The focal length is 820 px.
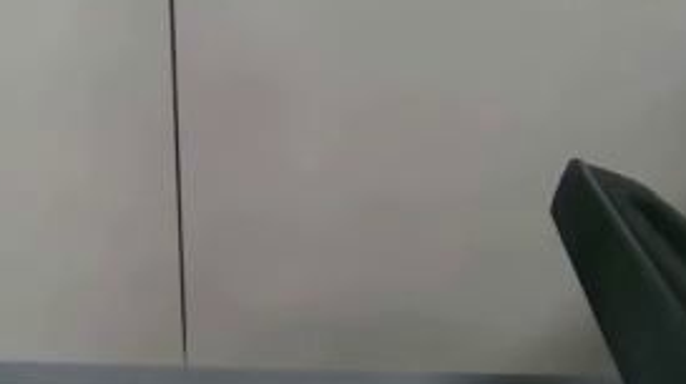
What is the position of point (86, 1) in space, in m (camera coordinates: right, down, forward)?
(-0.155, -0.116, 0.480)

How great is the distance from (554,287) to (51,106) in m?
0.426

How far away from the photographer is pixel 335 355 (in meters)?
0.739

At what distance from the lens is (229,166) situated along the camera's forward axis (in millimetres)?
582

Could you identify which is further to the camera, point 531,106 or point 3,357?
point 3,357

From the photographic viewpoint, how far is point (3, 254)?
24.02 inches

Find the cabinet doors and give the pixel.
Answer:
(451, 21)

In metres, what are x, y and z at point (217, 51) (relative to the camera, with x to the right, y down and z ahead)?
(-0.081, -0.089, 0.517)

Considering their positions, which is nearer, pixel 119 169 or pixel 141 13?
pixel 141 13

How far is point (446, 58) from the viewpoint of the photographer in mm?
543

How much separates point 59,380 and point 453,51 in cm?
49.9

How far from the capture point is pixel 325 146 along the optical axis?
0.580 m

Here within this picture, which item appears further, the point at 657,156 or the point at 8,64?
the point at 657,156

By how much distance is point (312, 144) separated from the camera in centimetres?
57.7

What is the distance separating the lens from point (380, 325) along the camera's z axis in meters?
0.715

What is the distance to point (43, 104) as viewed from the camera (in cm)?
52.5

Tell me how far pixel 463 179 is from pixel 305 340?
0.697 feet

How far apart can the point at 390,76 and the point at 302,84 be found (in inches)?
2.23
